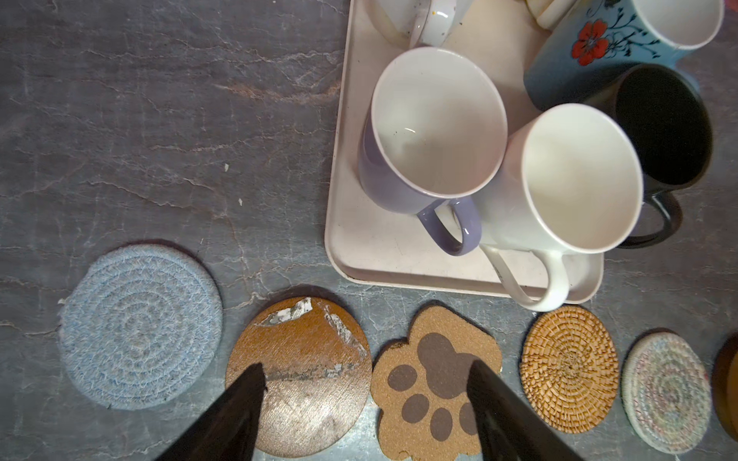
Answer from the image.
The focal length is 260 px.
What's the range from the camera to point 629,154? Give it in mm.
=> around 157 mm
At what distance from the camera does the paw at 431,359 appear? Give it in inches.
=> around 8.8 in
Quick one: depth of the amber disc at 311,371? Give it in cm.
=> around 20.1 cm
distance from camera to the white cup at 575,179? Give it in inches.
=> around 6.9 in
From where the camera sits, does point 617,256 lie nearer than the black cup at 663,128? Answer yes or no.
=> no
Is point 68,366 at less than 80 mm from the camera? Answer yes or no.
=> no
